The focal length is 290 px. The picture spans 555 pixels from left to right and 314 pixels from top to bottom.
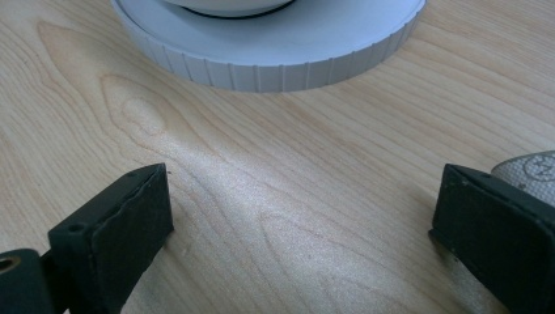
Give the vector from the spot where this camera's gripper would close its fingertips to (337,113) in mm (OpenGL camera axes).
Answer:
(16, 25, -6)

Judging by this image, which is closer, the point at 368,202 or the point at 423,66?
the point at 368,202

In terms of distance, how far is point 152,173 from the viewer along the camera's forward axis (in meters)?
0.075

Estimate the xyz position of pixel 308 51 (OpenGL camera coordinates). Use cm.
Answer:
(1.3, 4.3, -11.7)

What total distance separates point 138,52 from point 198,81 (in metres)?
0.037

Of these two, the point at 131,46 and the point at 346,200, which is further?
the point at 131,46

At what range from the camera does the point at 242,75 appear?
0.383ft

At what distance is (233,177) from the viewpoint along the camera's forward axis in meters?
0.105

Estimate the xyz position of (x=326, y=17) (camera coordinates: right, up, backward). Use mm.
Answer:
(22, 63, -128)

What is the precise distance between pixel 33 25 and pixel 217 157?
0.417 ft

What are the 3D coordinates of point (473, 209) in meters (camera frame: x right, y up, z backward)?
(0.049, -0.013, -0.070)

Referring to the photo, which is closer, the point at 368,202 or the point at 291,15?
the point at 368,202

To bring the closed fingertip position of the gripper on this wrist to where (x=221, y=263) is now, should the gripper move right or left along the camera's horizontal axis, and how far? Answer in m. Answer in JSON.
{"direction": "left", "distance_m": 0.027}

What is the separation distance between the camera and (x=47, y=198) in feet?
0.333

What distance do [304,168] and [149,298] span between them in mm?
66

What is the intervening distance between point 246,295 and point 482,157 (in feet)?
0.328

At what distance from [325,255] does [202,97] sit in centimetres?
8.1

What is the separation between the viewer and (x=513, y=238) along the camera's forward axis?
0.061m

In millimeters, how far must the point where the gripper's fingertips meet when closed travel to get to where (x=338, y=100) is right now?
36

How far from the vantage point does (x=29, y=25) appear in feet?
0.474

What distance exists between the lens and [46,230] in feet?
0.315

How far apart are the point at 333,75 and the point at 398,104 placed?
30 mm

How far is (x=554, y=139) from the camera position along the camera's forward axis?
0.112 meters

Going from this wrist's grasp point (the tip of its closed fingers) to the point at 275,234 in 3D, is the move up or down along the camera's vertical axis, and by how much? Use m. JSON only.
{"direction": "down", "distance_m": 0.020}

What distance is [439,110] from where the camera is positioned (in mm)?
119
